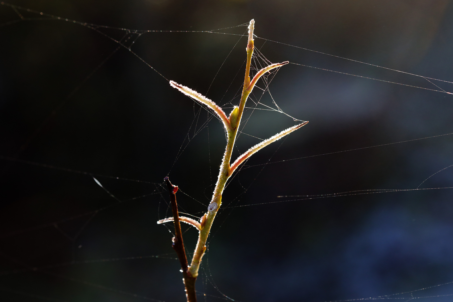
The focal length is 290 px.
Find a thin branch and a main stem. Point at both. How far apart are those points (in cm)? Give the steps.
Thin branch: pixel (262, 146), depth ~ 6.0 cm
Main stem: pixel (224, 168), depth ~ 5.9 cm
Difference in the image plane ~ 0.9 cm
Depth difference = 6.0 - 5.9 = 0.1 cm
Distance = sqrt(difference in the image plane**2 + depth difference**2) = sqrt(0.9**2 + 0.1**2) = 0.9 cm
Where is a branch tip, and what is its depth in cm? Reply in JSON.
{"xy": [203, 101], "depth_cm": 5.8}
